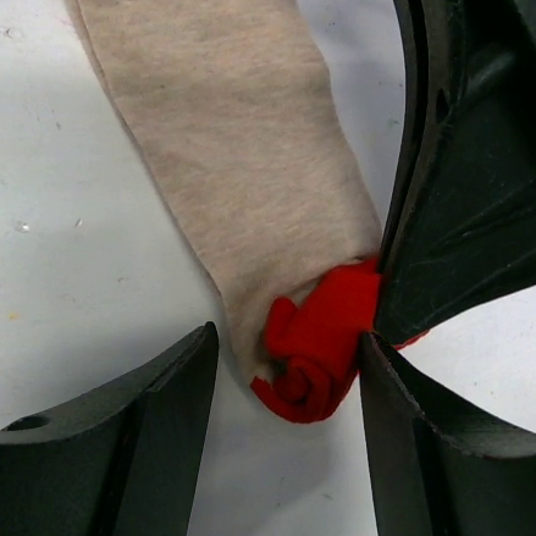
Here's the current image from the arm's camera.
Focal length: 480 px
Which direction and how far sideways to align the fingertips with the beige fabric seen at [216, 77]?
left 2.6 centimetres
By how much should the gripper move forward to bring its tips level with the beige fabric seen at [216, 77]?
7.8 centimetres
